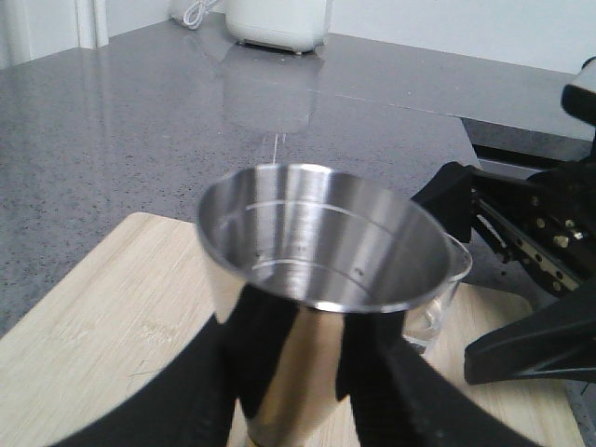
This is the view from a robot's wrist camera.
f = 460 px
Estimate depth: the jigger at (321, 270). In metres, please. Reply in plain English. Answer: The depth of the jigger at (321, 270) is 0.108 meters.
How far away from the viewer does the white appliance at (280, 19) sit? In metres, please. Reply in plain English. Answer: From where the picture was taken, the white appliance at (280, 19) is about 0.871 meters away.
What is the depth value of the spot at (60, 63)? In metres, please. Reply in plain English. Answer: The spot at (60, 63) sits 0.661 meters from the camera.
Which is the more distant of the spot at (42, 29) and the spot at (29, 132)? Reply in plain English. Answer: In this photo, of the spot at (42, 29) and the spot at (29, 132), the more distant one is the spot at (42, 29).
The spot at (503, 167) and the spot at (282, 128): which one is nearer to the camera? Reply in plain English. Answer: Of the spot at (503, 167) and the spot at (282, 128), the one in front from the camera's view is the spot at (282, 128).
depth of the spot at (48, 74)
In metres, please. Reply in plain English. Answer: Looking through the camera, the spot at (48, 74) is about 0.615 meters away.
